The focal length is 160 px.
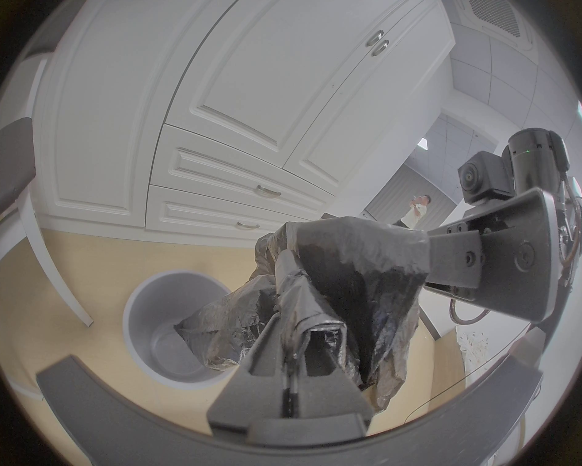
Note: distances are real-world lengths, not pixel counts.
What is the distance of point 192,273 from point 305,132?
53.6 cm

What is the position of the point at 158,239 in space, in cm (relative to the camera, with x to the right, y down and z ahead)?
(-51.6, 2.7, 50.8)

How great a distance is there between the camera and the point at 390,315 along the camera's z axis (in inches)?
2.59

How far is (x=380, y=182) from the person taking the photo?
2.013 meters

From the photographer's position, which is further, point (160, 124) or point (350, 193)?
point (350, 193)

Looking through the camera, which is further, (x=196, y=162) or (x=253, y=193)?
(x=253, y=193)

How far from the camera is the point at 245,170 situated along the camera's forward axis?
0.495 meters

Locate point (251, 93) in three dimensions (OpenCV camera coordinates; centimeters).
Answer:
(-10.3, -36.9, 32.6)

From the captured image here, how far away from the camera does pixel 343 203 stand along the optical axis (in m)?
1.955

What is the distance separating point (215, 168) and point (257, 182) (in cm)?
15.7

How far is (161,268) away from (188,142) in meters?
0.431

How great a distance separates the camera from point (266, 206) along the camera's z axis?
25.86 inches

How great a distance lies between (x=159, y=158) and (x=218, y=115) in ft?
0.652

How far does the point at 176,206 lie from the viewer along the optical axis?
0.454 metres

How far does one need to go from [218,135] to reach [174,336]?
585 millimetres

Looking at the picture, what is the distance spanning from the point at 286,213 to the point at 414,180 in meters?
6.394

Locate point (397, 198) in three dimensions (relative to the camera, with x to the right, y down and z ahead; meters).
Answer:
(3.953, -1.266, 5.146)

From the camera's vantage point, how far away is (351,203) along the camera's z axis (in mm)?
2057

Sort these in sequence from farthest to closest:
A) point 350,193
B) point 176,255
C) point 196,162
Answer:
point 350,193 > point 176,255 > point 196,162

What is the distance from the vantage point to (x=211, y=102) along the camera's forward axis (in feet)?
0.984

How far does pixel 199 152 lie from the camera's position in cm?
37.8

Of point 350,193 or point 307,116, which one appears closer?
point 307,116

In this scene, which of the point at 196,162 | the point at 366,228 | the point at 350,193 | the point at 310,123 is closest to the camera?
the point at 366,228
